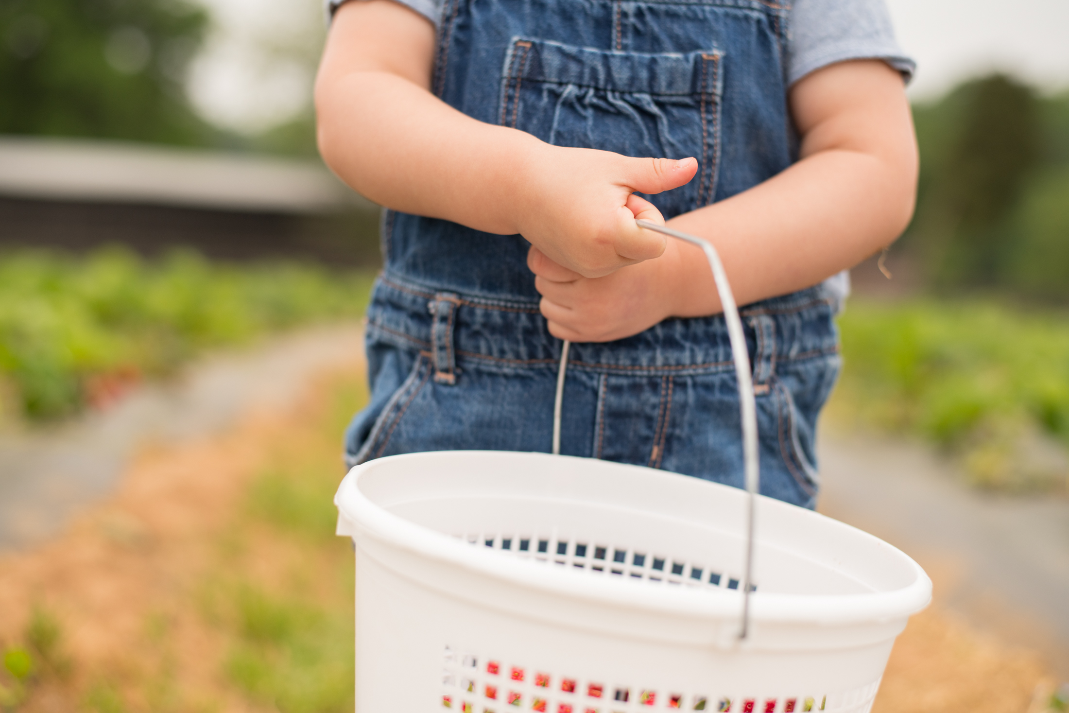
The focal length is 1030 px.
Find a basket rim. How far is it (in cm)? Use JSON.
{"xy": [617, 588], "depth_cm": 36.8}
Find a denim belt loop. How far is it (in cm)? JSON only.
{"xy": [444, 336], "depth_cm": 57.1}
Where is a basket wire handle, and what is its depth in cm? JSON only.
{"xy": [742, 397], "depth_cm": 40.2}
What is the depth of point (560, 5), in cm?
57.9
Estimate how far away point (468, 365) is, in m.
0.573
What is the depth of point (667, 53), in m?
0.577
